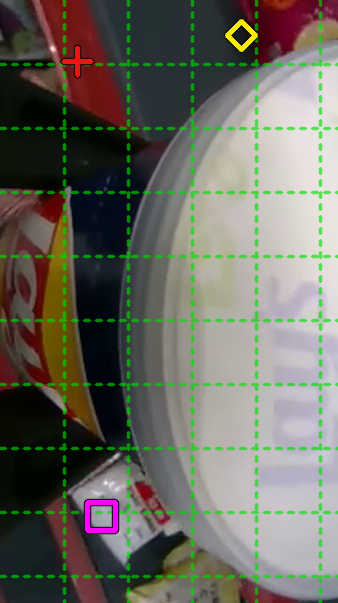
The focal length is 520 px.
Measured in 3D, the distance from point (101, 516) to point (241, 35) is 644mm.
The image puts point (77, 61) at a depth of 348mm.
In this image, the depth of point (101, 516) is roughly 764mm.
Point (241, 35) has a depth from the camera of 443mm.
